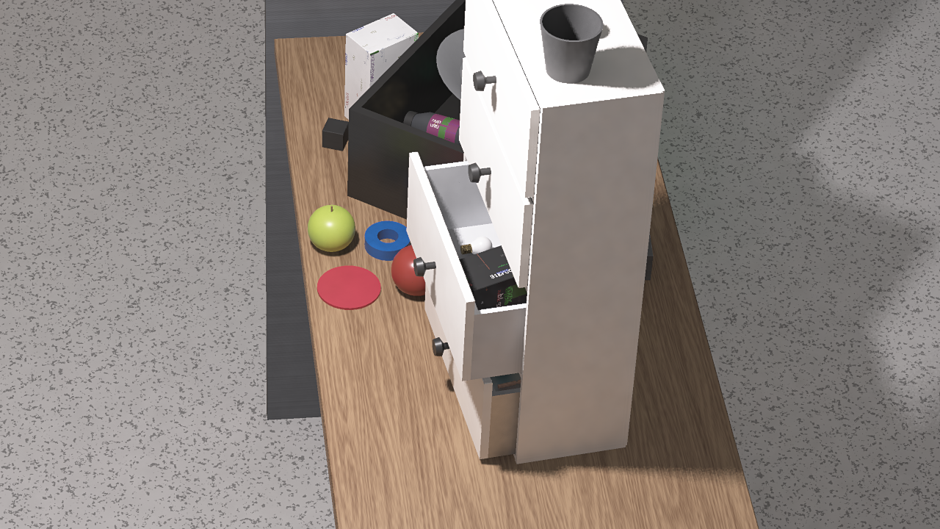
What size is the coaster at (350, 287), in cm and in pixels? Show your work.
Real size: about 9.3 cm
Edges: (317, 287), (380, 287)
Size in pixels = 380 - 317 = 63 px
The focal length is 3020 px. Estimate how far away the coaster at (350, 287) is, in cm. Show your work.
Distance = focal length * real size / size in pixels = 3020 * 9.3 / 63 = 445.8 cm
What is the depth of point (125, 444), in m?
5.495
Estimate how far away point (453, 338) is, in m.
4.106
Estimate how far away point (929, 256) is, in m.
5.983
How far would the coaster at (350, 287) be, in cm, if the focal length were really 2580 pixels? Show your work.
Distance = focal length * real size / size in pixels = 2580 * 9.3 / 63 = 380.9 cm
